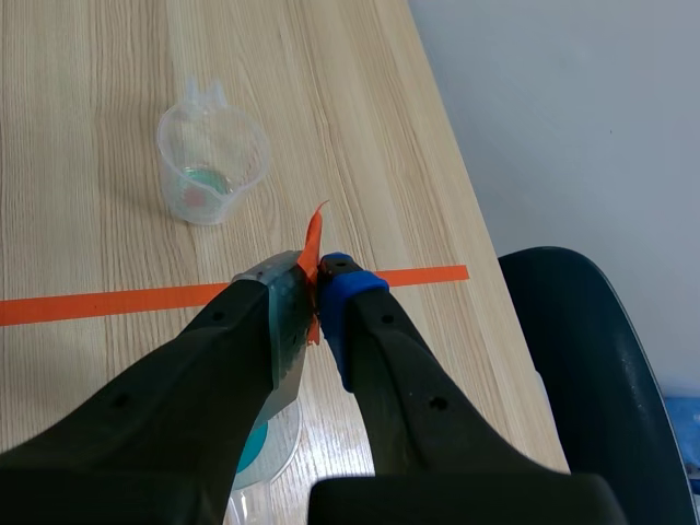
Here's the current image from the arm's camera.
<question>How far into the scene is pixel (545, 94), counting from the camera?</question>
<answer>Roughly 89.9 cm.</answer>
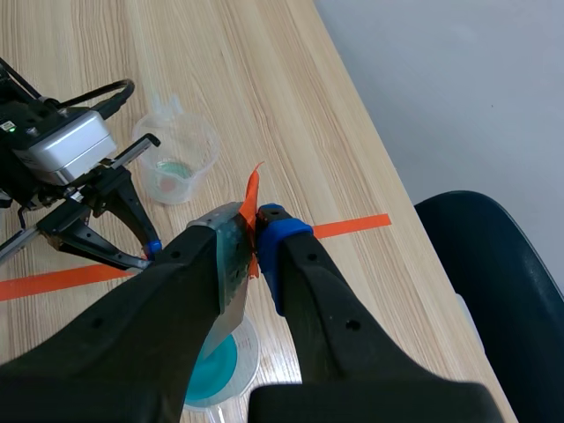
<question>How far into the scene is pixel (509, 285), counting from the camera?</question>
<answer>Roughly 52.9 cm.</answer>
